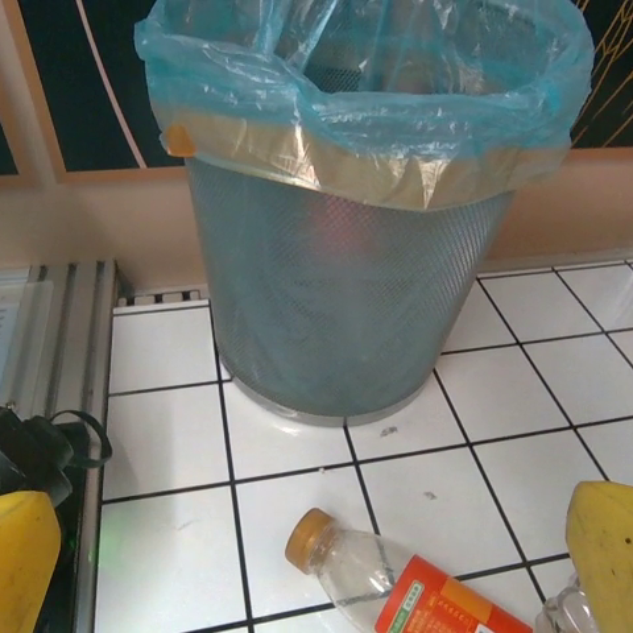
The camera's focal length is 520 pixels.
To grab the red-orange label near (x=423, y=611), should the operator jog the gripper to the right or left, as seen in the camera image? right
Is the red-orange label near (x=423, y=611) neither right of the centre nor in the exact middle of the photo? no
